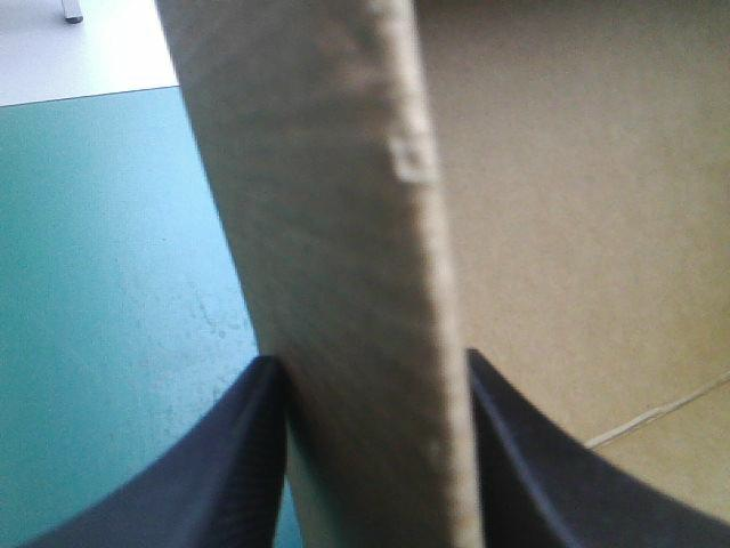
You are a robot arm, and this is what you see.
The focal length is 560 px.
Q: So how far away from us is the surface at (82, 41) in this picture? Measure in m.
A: 1.626
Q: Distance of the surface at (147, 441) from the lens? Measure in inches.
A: 15.6
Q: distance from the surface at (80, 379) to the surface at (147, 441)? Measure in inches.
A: 2.7
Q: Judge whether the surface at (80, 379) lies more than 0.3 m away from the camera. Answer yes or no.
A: yes
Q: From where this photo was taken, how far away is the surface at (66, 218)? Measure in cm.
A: 48.7
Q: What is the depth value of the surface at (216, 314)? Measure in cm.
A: 45.8
